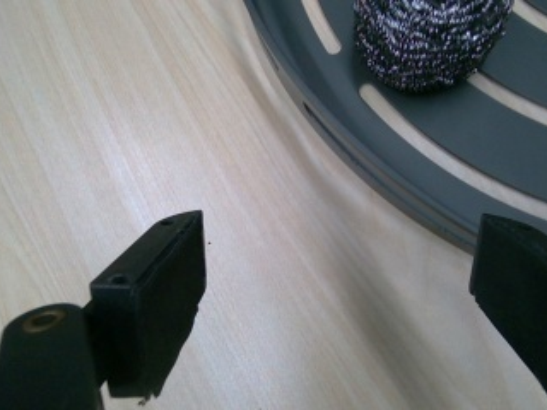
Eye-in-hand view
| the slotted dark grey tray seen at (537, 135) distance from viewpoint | 0.156m |
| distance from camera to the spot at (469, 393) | 0.149m |
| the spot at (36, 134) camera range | 0.204m |
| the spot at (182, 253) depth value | 0.083m |
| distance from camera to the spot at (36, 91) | 0.208m |
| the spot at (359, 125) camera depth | 0.171m |
